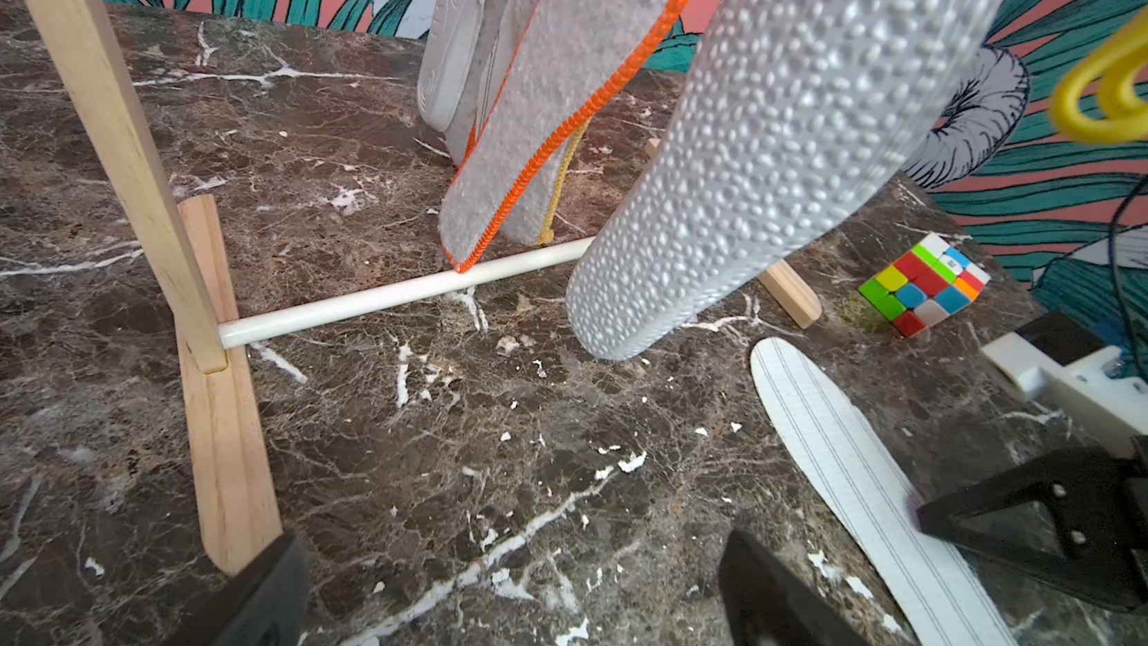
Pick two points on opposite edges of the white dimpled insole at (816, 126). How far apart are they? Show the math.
True size ≈ 7.9 cm
Opposite edges: (697, 54), (893, 172)
Size in the image = √((893 - 697)² + (172 - 54)²) = 229 px
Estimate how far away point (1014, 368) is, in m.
0.30
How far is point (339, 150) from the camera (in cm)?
37.9
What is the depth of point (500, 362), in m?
0.30
